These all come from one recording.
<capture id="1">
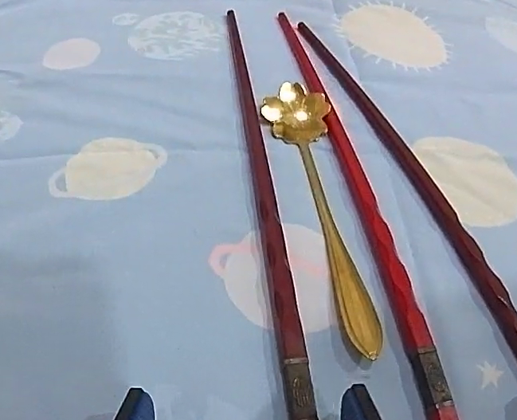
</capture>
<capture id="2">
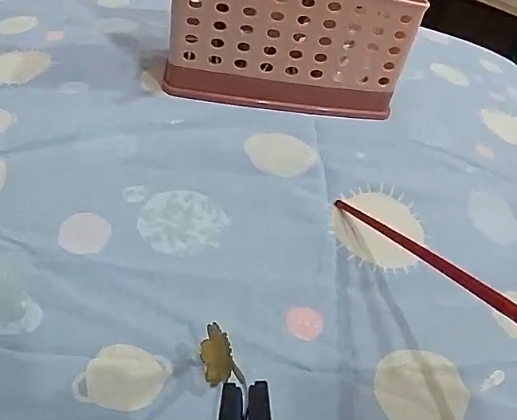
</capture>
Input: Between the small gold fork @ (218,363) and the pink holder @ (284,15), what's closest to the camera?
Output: the small gold fork
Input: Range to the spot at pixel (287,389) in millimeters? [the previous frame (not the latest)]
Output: ~133 millimetres
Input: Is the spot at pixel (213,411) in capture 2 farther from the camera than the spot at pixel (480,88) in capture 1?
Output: nope
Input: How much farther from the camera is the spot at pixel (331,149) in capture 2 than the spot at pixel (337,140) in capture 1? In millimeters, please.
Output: 151 millimetres
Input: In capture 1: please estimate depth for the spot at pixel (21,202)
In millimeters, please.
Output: ~168 millimetres
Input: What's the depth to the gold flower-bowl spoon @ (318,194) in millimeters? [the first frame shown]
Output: ~182 millimetres
